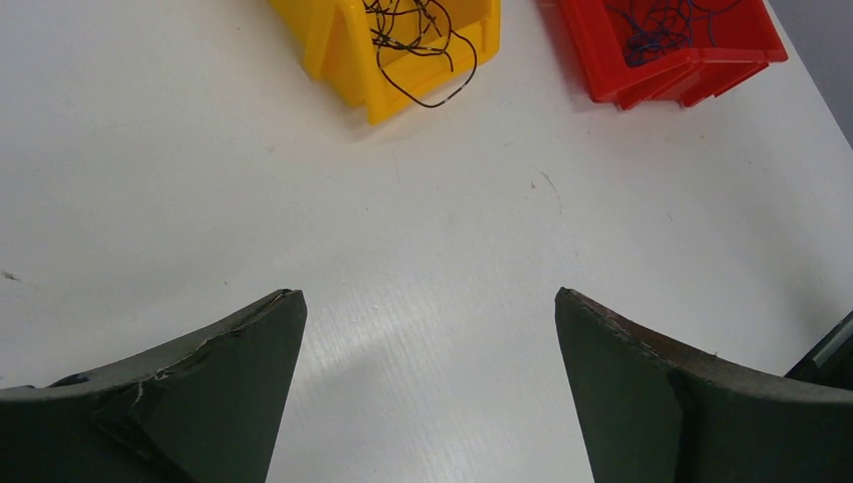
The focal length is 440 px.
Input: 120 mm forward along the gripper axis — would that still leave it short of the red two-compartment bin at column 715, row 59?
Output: yes
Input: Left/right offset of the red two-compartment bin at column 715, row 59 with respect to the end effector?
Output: Approximately 211 mm to the right.
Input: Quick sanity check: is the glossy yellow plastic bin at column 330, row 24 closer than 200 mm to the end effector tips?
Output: yes
